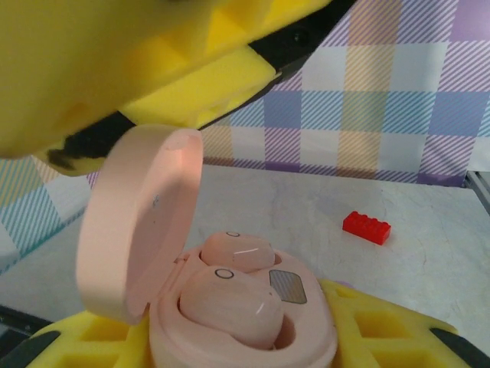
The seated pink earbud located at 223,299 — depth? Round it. Approximately 6 cm.
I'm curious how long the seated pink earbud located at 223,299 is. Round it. 2 cm.
